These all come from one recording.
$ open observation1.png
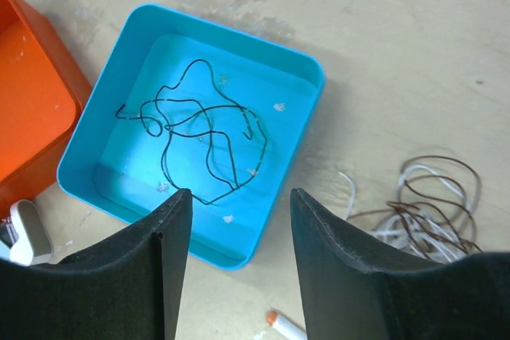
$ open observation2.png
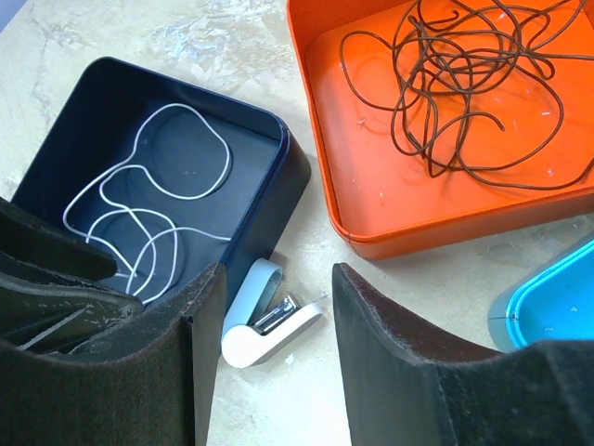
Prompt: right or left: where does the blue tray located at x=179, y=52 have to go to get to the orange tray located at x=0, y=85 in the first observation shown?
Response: left

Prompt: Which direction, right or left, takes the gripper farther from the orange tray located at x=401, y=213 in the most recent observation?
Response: left

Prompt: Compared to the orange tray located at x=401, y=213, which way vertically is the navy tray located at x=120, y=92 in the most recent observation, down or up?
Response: up

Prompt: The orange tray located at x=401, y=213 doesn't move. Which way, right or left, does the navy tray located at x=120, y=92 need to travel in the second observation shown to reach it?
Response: right

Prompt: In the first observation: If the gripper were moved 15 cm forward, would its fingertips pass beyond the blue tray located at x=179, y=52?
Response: no

